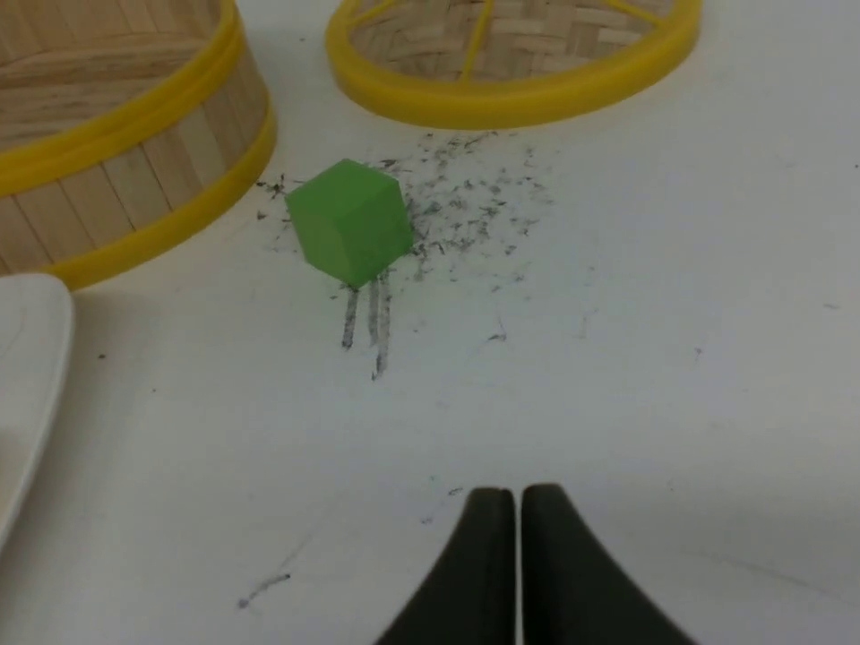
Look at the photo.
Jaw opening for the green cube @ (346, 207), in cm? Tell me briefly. Best guess: 4.9 centimeters.
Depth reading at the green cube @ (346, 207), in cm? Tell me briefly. 31.5 centimeters, roughly.
